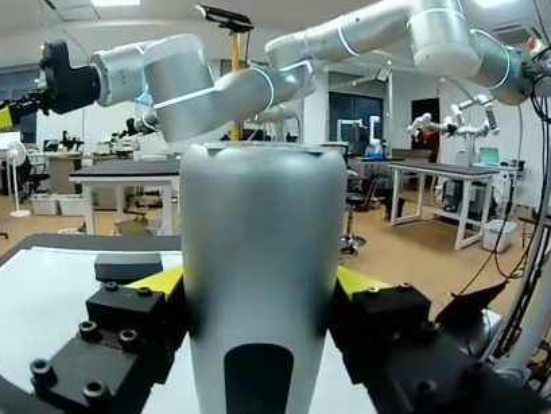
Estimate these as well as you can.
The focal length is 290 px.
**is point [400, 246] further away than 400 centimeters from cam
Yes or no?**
No

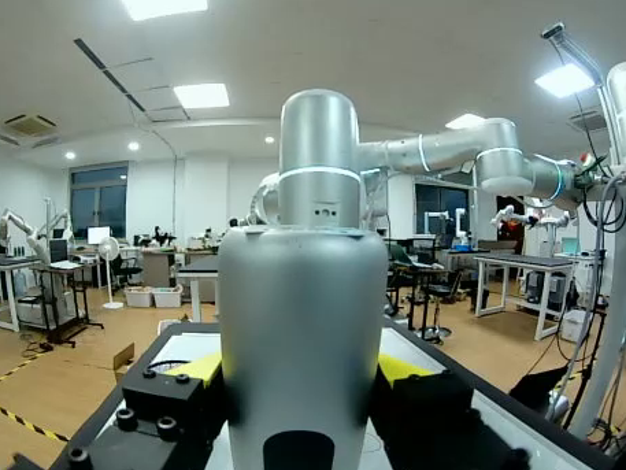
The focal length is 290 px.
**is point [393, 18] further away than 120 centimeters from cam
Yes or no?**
Yes

